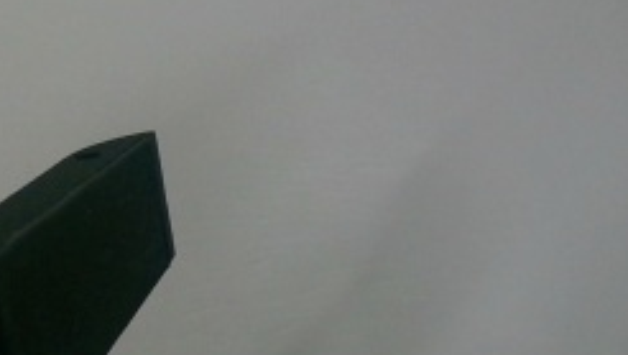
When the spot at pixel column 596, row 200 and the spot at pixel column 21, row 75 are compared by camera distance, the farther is the spot at pixel column 21, row 75.
